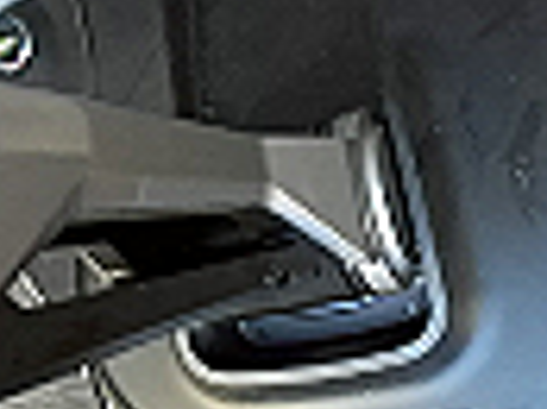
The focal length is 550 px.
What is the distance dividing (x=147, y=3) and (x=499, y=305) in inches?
15.90

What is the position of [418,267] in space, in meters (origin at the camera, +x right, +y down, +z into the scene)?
(0.100, 0.043, 0.368)

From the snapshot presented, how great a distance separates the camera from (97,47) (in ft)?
1.794

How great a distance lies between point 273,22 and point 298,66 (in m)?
0.053

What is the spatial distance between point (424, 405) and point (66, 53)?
0.462 m

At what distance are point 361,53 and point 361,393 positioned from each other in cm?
27.1

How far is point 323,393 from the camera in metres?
0.413

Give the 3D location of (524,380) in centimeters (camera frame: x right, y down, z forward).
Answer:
(17.1, 12.0, 35.2)

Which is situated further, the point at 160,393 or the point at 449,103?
the point at 160,393

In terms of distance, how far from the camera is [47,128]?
14.7 centimetres

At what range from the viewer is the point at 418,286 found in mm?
414

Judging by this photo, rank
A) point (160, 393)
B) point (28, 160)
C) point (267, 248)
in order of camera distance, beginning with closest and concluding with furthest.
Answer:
1. point (28, 160)
2. point (267, 248)
3. point (160, 393)

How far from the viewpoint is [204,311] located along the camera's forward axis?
0.682ft

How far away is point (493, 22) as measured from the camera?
0.383 meters

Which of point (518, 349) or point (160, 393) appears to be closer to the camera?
point (518, 349)

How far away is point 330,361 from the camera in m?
0.400

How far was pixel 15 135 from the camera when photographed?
0.137 m

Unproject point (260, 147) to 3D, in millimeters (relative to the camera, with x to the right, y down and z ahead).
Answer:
(-5, -26, 256)

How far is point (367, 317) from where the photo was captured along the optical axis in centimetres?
43.7

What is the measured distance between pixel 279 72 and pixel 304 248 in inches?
9.70

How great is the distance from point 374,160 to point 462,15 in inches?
5.89

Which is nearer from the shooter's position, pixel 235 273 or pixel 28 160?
pixel 28 160

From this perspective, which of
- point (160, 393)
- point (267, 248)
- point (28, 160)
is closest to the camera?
point (28, 160)
